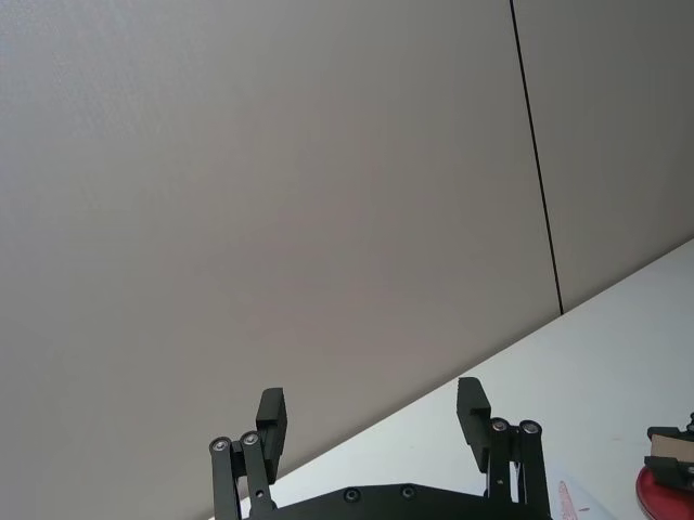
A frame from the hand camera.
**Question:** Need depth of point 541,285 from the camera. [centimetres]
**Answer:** 56.3 centimetres

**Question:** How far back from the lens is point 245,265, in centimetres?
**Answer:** 38.9 centimetres

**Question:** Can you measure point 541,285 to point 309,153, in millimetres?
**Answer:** 362 millimetres

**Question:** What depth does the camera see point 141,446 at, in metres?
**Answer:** 0.379 metres

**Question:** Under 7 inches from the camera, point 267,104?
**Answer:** no

